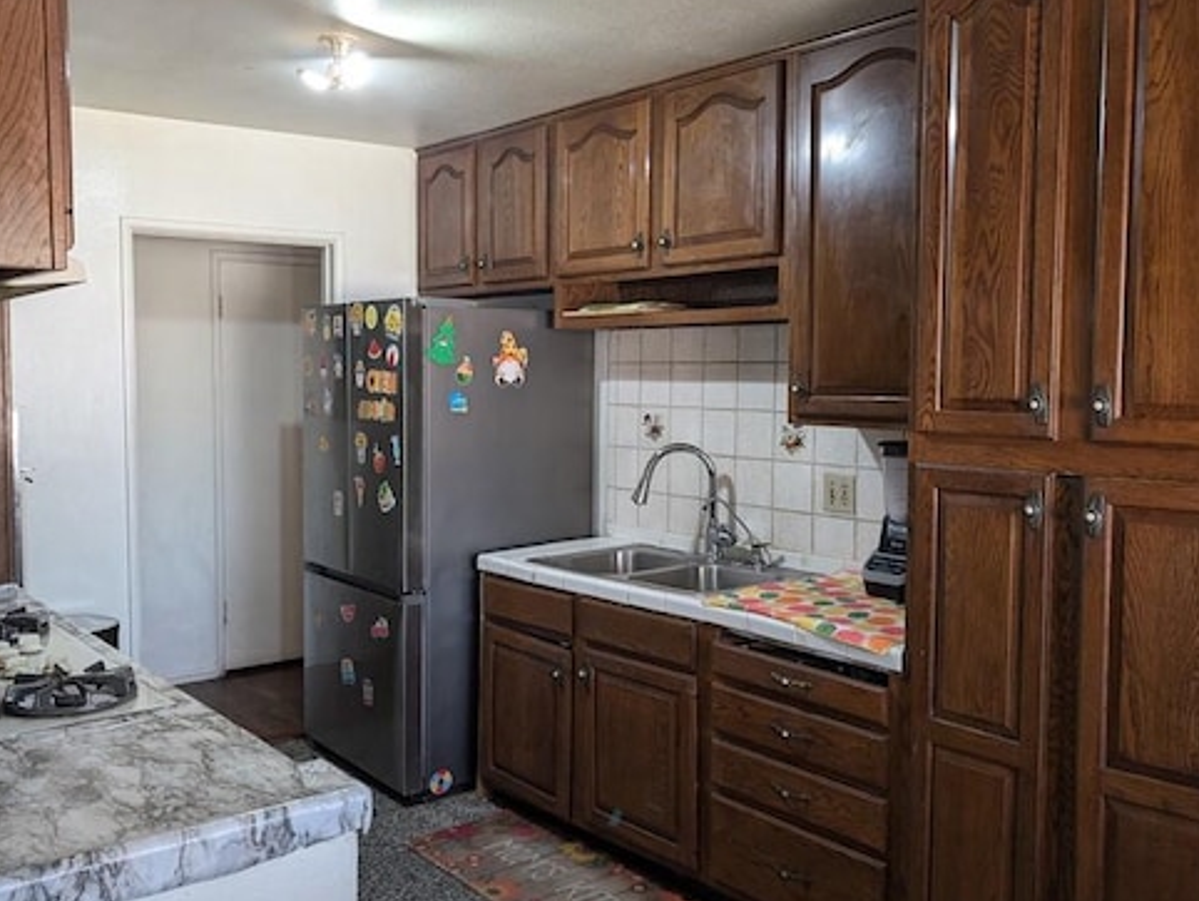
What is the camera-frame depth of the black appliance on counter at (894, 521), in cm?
272.1
